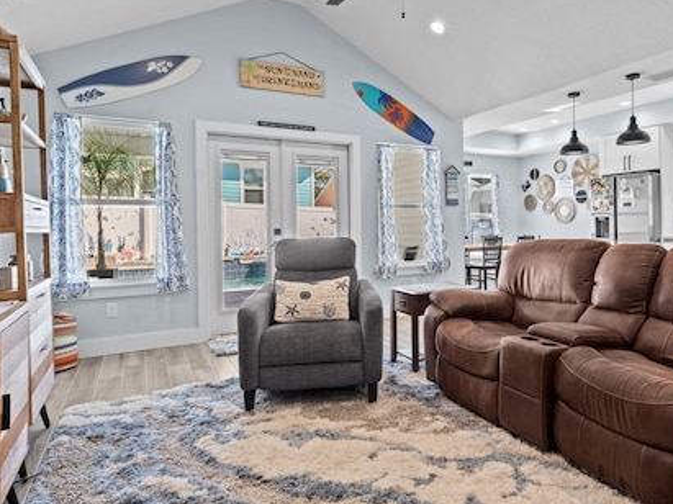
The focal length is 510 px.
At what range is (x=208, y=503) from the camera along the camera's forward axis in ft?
7.04

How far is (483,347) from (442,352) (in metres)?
0.43

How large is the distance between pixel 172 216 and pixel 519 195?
6974 millimetres

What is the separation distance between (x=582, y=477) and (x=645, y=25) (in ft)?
10.6

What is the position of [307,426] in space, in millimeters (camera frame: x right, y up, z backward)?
(-142, -933, -2827)

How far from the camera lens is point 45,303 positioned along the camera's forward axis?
3.01m

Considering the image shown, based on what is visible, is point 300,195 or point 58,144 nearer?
point 58,144

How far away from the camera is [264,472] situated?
2.36m

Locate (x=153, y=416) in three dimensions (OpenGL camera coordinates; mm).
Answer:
(-1025, -935, -3136)

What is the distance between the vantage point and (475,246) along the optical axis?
862cm

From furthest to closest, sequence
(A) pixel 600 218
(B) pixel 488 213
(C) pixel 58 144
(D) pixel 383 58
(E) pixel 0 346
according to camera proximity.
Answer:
1. (B) pixel 488 213
2. (A) pixel 600 218
3. (D) pixel 383 58
4. (C) pixel 58 144
5. (E) pixel 0 346

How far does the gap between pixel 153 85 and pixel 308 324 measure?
9.58ft

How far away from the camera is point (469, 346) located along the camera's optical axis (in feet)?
9.35

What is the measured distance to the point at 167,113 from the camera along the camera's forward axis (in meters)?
4.87

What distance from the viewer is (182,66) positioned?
489 centimetres

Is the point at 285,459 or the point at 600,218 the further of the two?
the point at 600,218

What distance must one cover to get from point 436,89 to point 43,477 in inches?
191

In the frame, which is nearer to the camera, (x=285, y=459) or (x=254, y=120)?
(x=285, y=459)

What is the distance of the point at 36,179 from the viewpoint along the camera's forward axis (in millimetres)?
4450

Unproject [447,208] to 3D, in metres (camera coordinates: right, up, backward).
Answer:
(1.40, 0.54, -6.15)

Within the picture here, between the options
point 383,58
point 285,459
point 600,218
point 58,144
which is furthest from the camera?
point 600,218

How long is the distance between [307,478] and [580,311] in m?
1.73

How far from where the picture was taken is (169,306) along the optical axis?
4.95 m
